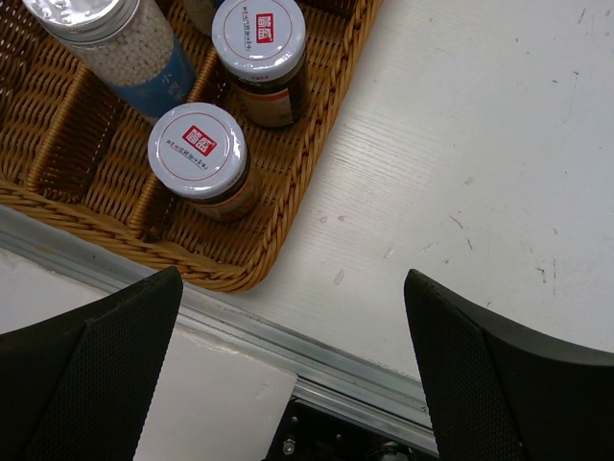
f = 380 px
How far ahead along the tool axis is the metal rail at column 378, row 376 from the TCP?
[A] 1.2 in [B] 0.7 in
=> A
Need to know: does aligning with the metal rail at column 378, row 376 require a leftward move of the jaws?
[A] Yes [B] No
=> B
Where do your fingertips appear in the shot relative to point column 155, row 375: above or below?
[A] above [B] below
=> A
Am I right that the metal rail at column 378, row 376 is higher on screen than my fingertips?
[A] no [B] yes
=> A
